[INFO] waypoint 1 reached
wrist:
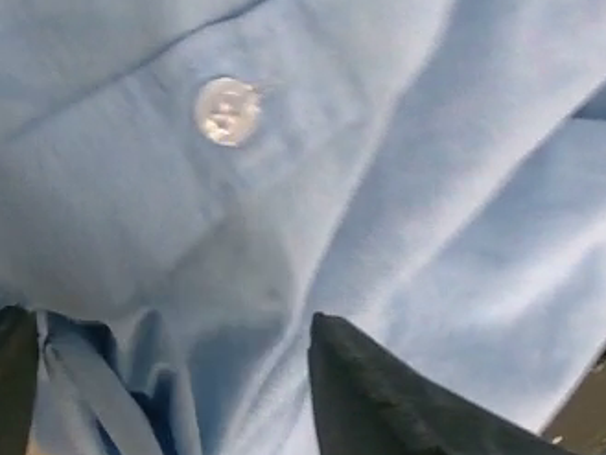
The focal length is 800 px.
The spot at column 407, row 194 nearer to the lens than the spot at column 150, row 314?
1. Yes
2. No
2
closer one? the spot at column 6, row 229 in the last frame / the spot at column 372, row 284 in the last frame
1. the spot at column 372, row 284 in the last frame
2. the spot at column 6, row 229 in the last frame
2
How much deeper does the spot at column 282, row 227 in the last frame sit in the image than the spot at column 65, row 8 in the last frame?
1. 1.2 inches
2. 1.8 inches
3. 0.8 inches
1
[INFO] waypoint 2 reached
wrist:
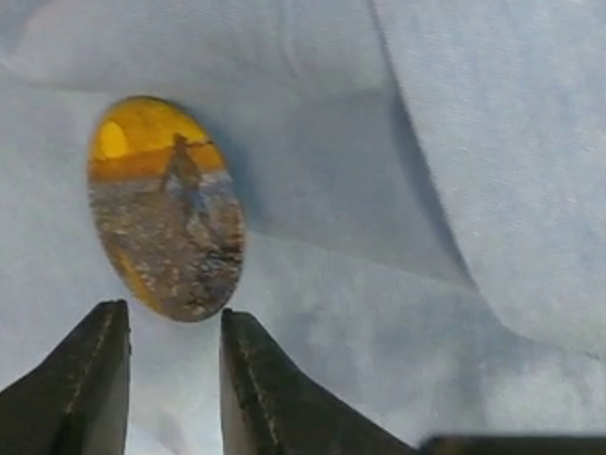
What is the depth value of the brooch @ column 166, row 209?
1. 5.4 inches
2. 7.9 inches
1
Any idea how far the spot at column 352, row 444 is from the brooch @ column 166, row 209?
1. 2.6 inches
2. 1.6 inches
1
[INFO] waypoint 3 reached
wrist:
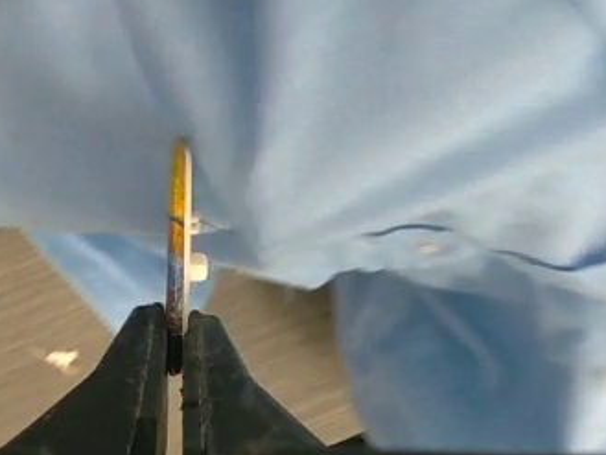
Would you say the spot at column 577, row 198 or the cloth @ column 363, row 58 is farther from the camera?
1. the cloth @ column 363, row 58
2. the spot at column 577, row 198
2
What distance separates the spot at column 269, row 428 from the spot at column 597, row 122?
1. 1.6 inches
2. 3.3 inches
2
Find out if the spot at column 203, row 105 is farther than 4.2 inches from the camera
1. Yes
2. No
1
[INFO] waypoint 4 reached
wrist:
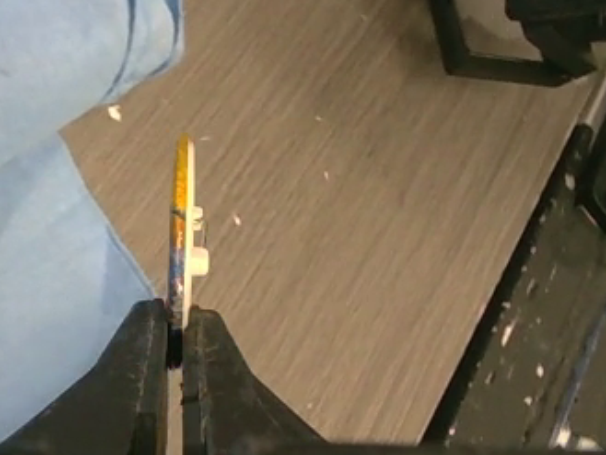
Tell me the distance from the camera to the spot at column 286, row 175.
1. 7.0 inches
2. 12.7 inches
2
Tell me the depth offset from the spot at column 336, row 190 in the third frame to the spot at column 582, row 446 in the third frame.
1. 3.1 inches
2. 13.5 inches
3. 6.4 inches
1
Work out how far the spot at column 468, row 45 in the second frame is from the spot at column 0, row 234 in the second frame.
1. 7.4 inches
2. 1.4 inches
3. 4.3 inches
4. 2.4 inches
3
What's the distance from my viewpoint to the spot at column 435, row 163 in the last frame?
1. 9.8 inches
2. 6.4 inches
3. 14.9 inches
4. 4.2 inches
3
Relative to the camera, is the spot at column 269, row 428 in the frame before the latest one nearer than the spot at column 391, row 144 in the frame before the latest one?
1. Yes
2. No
1
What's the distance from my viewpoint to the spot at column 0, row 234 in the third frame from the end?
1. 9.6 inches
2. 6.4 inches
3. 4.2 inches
2
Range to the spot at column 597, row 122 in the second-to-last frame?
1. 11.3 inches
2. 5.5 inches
2
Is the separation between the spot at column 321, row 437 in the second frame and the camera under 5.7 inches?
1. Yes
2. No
1
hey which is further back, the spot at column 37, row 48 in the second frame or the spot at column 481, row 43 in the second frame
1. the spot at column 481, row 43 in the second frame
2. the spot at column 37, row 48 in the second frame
2
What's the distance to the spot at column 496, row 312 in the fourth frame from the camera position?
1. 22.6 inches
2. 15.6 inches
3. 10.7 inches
2
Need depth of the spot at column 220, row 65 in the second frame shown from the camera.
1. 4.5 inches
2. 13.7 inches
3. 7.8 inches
1
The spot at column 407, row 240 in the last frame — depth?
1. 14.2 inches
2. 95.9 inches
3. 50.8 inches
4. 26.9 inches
1
